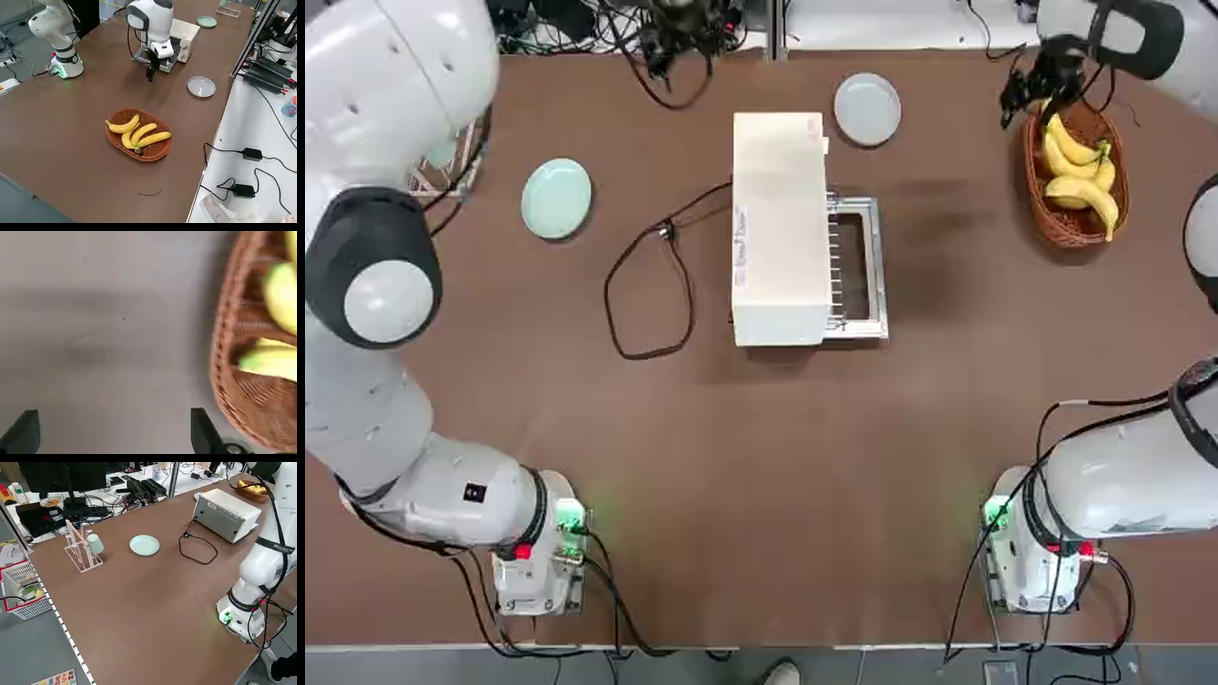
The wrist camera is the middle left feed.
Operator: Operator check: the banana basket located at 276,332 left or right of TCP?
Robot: Right
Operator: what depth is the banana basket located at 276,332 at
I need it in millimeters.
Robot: 329 millimetres
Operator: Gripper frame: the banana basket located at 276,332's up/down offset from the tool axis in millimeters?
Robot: 18 millimetres up
